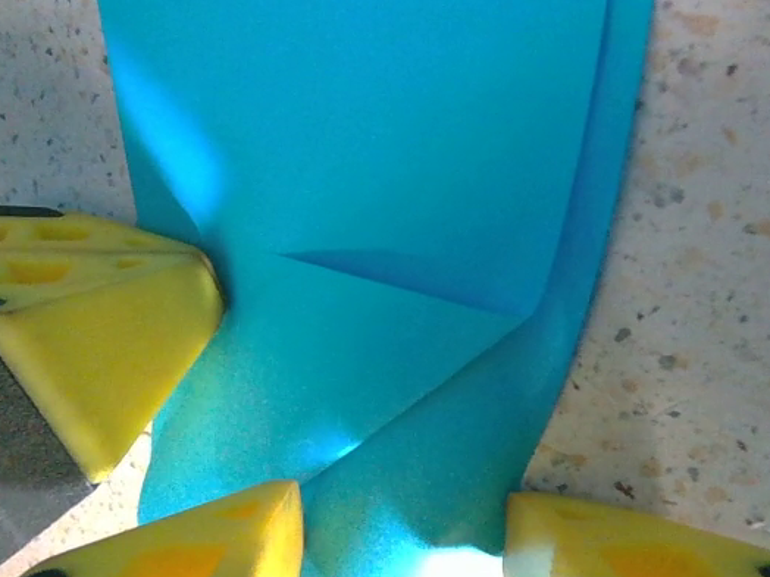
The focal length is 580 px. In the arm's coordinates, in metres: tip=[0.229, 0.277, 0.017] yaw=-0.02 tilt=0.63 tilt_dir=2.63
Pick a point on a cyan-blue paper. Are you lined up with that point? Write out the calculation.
Cyan-blue paper: pixel (384, 122)
Going straight down, the gripper lands at: (422, 496)
Error right in the picture ≈ -0.005 m
Error up in the picture ≈ 0.061 m
Picture right, in the arm's axes = (cos(yaw), sin(yaw)) = (cos(-0.02), sin(-0.02)) = (1.000, -0.020)
Picture up, in the arm's axes = (-sin(yaw), cos(yaw)) = (0.020, 1.000)
Move = error right * picture right + error up * picture up = -0.005 * (1.000, -0.020) + 0.061 * (0.020, 1.000) = (-0.004, 0.061) m
New position = tip + move = (0.229, 0.277) + (-0.004, 0.061) = (0.225, 0.338) m
Length of the move = sqrt((-0.004)^2 + 0.061^2) = 0.061 m
Lined up (within 0.02 m)? 0.061 >= 0.02, so no
